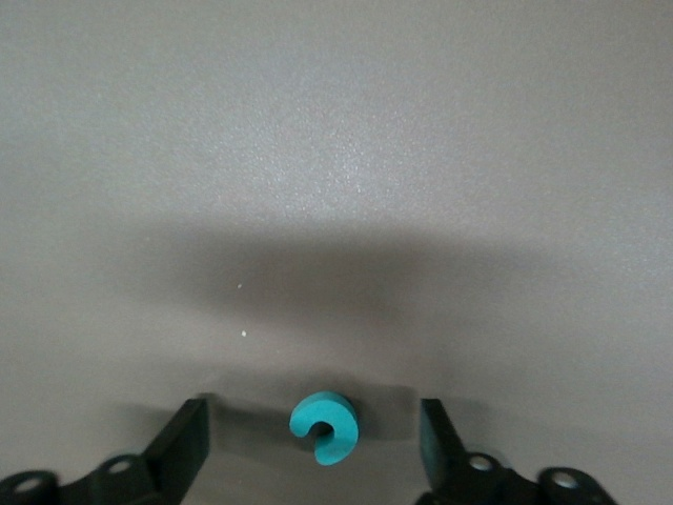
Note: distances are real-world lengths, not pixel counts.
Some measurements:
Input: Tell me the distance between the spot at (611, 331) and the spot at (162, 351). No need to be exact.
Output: 0.17 m.
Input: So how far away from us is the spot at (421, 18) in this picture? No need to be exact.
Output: 0.14 m.
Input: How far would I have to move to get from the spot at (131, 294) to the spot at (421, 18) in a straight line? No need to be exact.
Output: 0.14 m.
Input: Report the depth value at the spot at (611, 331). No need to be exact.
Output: 0.15 m.
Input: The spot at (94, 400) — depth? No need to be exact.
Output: 0.15 m.
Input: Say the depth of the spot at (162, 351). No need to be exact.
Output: 0.15 m.
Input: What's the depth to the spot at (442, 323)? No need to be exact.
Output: 0.15 m.
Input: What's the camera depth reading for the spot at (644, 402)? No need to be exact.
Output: 0.15 m.
